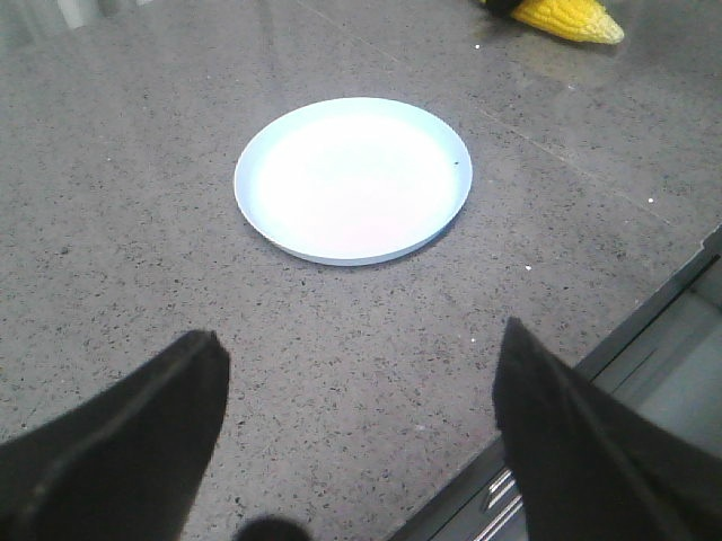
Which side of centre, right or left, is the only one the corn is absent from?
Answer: left
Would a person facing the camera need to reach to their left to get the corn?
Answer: yes
